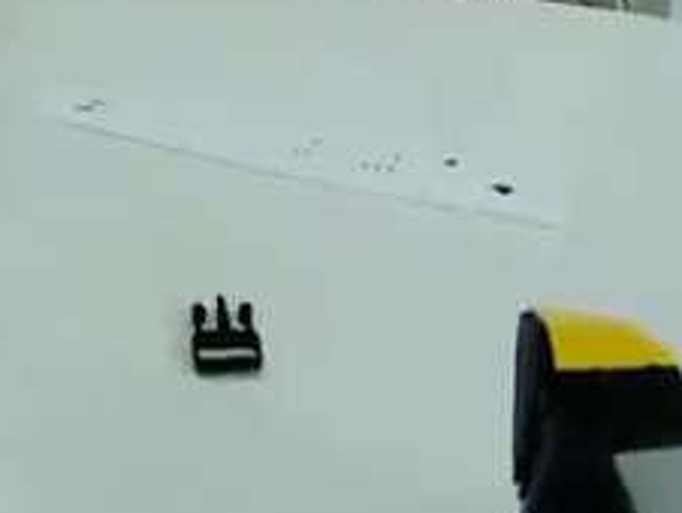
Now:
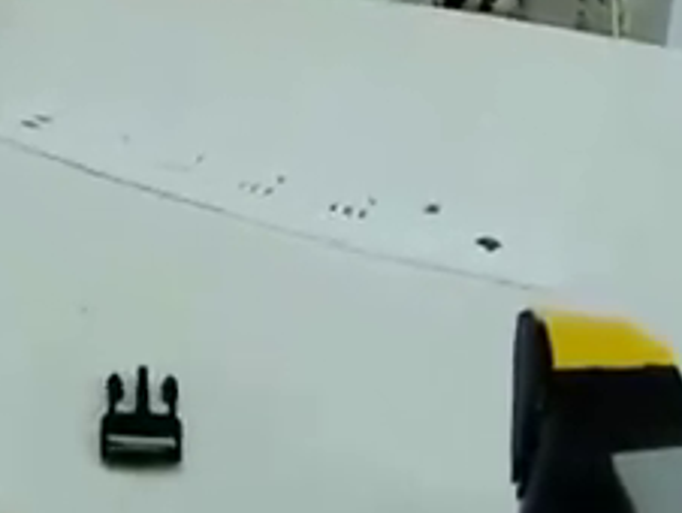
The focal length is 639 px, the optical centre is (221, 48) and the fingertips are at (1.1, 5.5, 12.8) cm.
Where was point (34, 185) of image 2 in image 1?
[92, 160]
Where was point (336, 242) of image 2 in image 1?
[369, 192]
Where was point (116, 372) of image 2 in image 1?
[196, 301]
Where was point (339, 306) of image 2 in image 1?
[377, 243]
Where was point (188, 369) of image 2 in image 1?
[256, 297]
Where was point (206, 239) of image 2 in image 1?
[255, 195]
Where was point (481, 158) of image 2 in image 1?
[491, 124]
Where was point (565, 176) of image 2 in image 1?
[569, 135]
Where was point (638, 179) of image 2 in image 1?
[636, 137]
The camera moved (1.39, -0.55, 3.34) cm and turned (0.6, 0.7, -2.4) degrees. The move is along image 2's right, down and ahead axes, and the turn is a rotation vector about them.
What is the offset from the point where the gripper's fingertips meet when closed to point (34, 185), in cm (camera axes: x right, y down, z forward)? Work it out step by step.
Match in image 1: (92, 160)
Lens distortion: too large to triangulate
Depth by eye: about 25.9 cm
Right of the camera: about -8.0 cm
Down from the camera: about 5.8 cm
From the fingertips = (right, down, depth) - fingertips = (-8.0, 5.8, 25.9) - (1.1, 5.5, 12.8) = (-9.1, 0.3, 13.1) cm
Between the fingers? no
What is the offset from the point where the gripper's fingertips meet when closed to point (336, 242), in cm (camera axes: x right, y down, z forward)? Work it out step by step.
Match in image 1: (369, 192)
Lens distortion: small
Without the rotation = (369, 192) rotated by (-0.6, -0.7, 2.4) degrees = (355, 205)
Disparity in y = 205 - 242 = -37 px
Pixels from centre = 205 - 48 = 157 px
Depth = (focal length * move down - pixels from centre * move ahead) / disparity = (639 * (-0.55) - 157 * 3.34) / (-37) = (-351.45 - 524.38) / (-37) = -875.83 / (-37) = 23.7 cm
Right of the camera: about 4.4 cm
Down from the camera: about 7.5 cm
From the fingertips = (right, down, depth) - fingertips = (4.4, 7.5, 23.7) - (1.1, 5.5, 12.8) = (3.3, 2.0, 10.9) cm
Between the fingers? no
